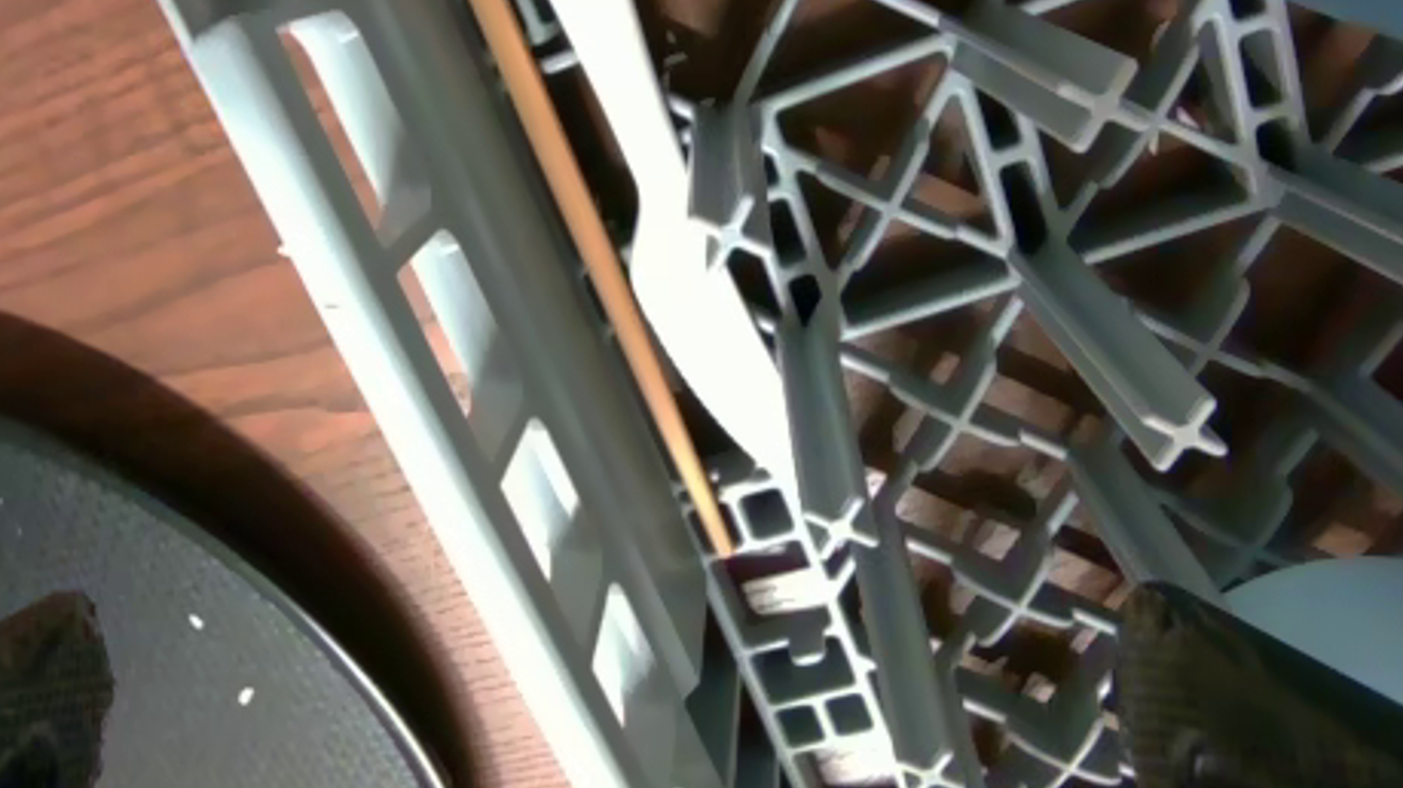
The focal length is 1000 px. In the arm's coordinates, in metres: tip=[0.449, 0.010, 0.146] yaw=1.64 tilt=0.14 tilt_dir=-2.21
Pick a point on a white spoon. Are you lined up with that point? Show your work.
White spoon: pixel (689, 291)
Going straight down, the gripper lands at: (675, 280)
Gap right in the picture ≈ 0.003 m
Gap up in the picture ≈ -0.003 m
Picture right, in the arm's axes = (cos(yaw), sin(yaw)) = (cos(1.64), sin(1.64)) = (-0.069, 0.998)
Picture up, in the arm's axes = (-sin(yaw), cos(yaw)) = (-0.998, -0.069)
Move = gap right * picture right + gap up * picture up = 0.003 * (-0.069, 0.998) + (-0.003) * (-0.998, -0.069) = (0.003, 0.003) m
New position = tip + move = (0.449, 0.010) + (0.003, 0.003) = (0.452, 0.013) m
Distance to move = sqrt(0.003^2 + 0.003^2) = 0.004 m
Lined up (within 0.02 m)? 0.004 < 0.02, so yes
